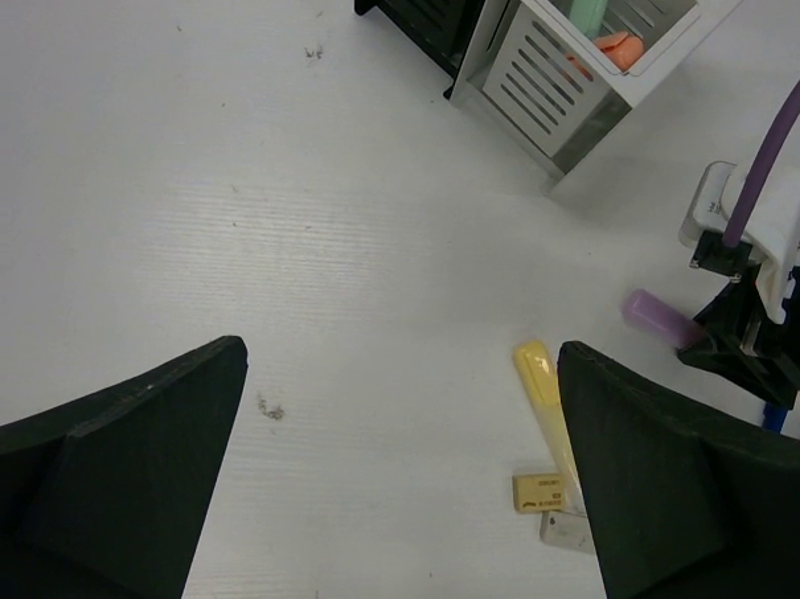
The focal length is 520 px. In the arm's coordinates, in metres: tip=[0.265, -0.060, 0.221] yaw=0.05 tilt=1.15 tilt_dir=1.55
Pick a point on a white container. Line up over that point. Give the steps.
White container: at (560, 95)
Going straight down, the gripper lands at: (360, 394)
Gap right in the picture ≈ 0.114 m
Gap up in the picture ≈ 0.183 m
Picture right, in the arm's axes = (cos(yaw), sin(yaw)) = (cos(0.05), sin(0.05)) = (0.999, 0.050)
Picture up, in the arm's axes = (-sin(yaw), cos(yaw)) = (-0.050, 0.999)
Move = gap right × picture right + gap up × picture up = 0.114 × (0.999, 0.050) + 0.183 × (-0.050, 0.999) = (0.105, 0.189) m
Goal = tip + move = (0.265, -0.060) + (0.105, 0.189) = (0.370, 0.129) m
Distance to move = √(0.105² + 0.189²) = 0.216 m
Lined up to begin with (within 0.02 m)? 0.216 ≥ 0.02, so no
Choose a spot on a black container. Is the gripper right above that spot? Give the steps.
Black container: at (433, 0)
Going straight down, the gripper lands at: (360, 394)
Gap right in the picture ≈ 0.035 m
Gap up in the picture ≈ 0.258 m
Picture right, in the arm's axes = (cos(yaw), sin(yaw)) = (cos(0.05), sin(0.05)) = (0.999, 0.050)
Picture up, in the arm's axes = (-sin(yaw), cos(yaw)) = (-0.050, 0.999)
Move = gap right × picture right + gap up × picture up = 0.035 × (0.999, 0.050) + 0.258 × (-0.050, 0.999) = (0.022, 0.259) m
Goal = tip + move = (0.265, -0.060) + (0.022, 0.259) = (0.287, 0.199) m
Distance to move = √(0.022² + 0.259²) = 0.260 m
Lined up (within 0.02 m)? 0.260 ≥ 0.02, so no
